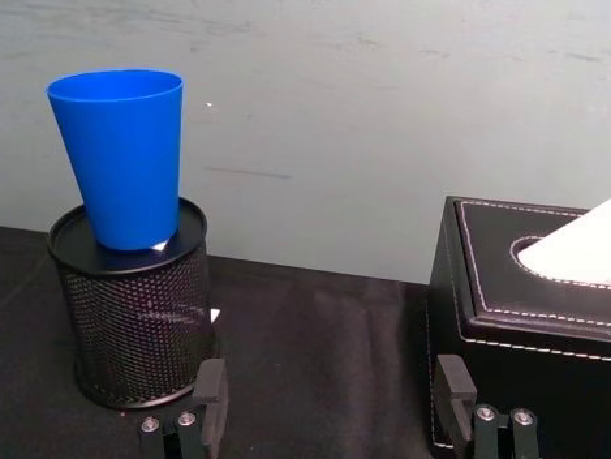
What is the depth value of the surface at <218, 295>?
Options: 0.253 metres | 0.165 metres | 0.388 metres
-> 0.388 metres
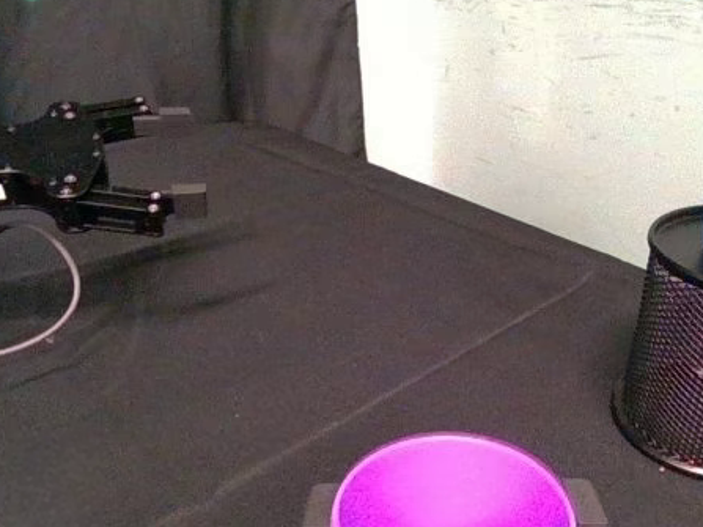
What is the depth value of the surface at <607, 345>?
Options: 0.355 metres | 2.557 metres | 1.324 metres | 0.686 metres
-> 0.355 metres
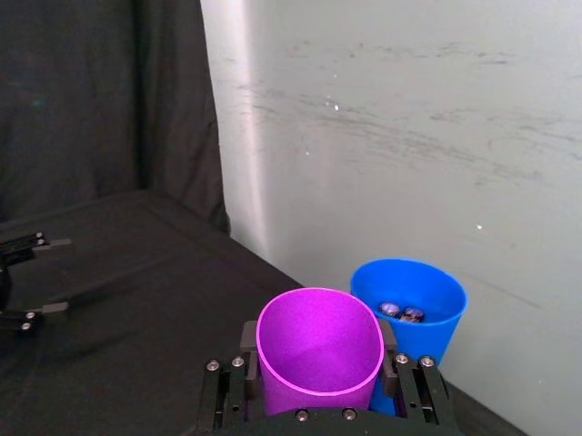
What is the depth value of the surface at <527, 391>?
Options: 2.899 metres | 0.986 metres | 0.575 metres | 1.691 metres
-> 0.575 metres
